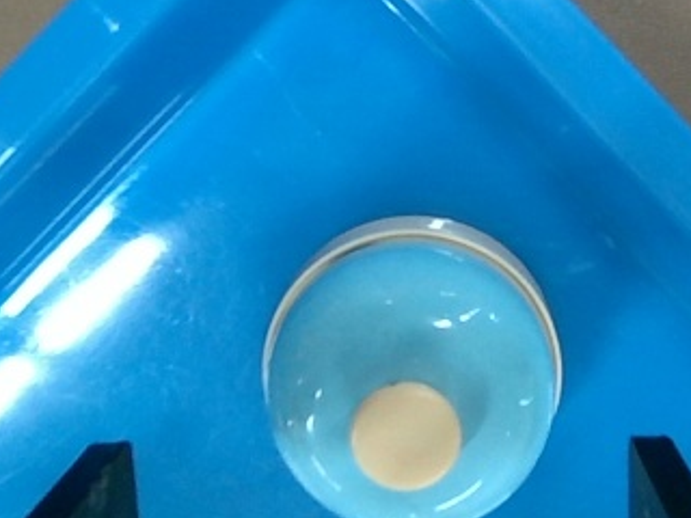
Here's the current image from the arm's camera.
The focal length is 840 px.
> For alignment with the tray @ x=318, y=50, how should the TCP move across and up or down in its own frame?
Left: 1.5 cm; up: 7.9 cm.
> Estimate how much forward motion is left before the fingertips come level with the tray.
2.7 cm.
